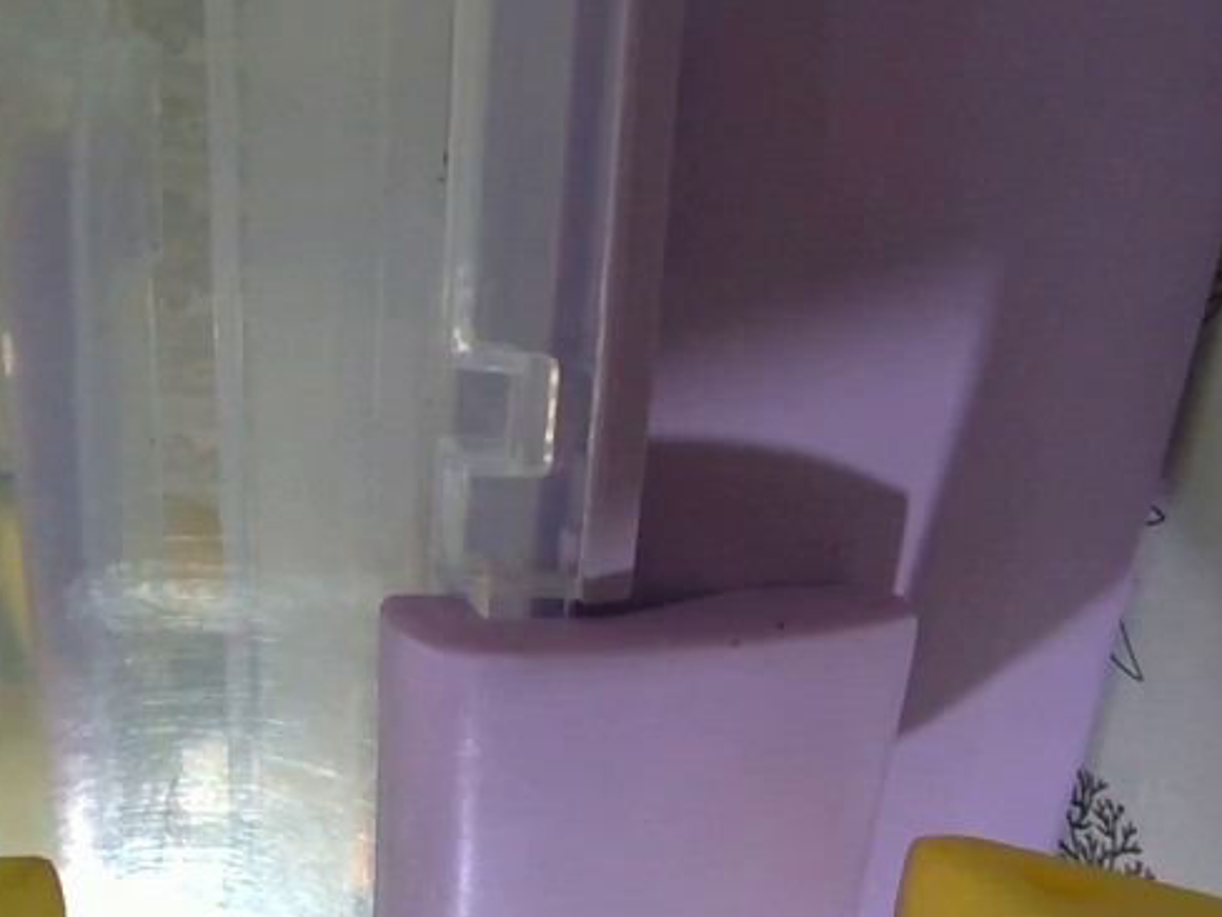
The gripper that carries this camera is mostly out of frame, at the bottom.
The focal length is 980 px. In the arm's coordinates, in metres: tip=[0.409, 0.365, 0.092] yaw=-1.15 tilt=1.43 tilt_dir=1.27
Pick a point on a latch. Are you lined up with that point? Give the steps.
Latch: pixel (637, 830)
Going straight down, the gripper lands at: (662, 883)
Error right in the picture ~ 0.010 m (as if seen from straight overhead; perspective puts the point's pixel left of the landing spot)
Error up in the picture ~ 0.005 m
Picture right, in the arm's axes = (cos(yaw), sin(yaw)) = (cos(-1.15), sin(-1.15)) = (0.408, -0.913)
Picture up, in the arm's axes = (-sin(yaw), cos(yaw)) = (0.913, 0.408)
Move = error right * picture right + error up * picture up = 0.010 * (0.408, -0.913) + 0.005 * (0.913, 0.408) = (0.009, -0.007) m
Target = tip + move = (0.409, 0.365) + (0.009, -0.007) = (0.418, 0.358) m
Distance to move = sqrt(0.009**2 + (-0.007)**2) = 0.011 m
Lined up (within 0.02 m)? 0.011 < 0.02, so yes
